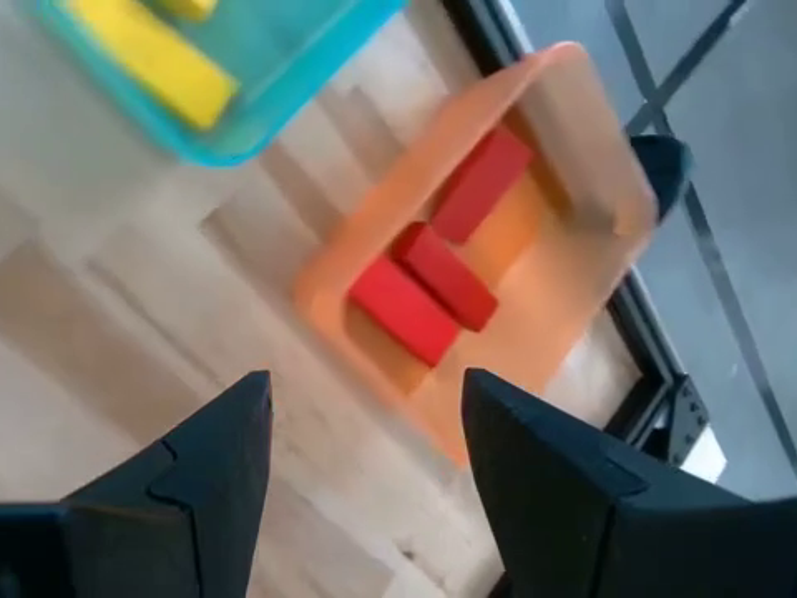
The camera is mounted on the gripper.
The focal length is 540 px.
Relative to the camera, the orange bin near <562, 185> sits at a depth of 33.5 centimeters.
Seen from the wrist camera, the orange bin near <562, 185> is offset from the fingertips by 13.7 centimeters right.
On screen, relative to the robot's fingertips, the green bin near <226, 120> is higher.
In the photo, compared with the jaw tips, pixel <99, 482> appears lower.
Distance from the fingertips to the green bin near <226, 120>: 17.4 centimeters.
